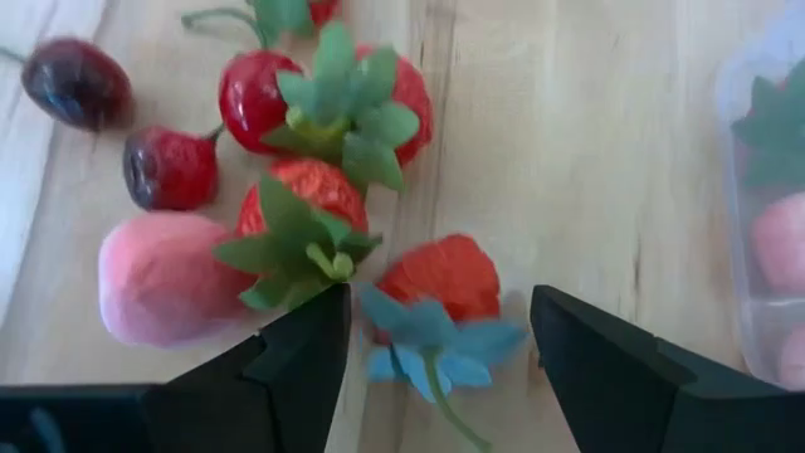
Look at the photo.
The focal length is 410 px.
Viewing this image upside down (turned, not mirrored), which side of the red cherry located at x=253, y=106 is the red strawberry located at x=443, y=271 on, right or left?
Left
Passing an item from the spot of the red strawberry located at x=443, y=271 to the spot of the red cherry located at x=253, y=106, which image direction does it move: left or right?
Left
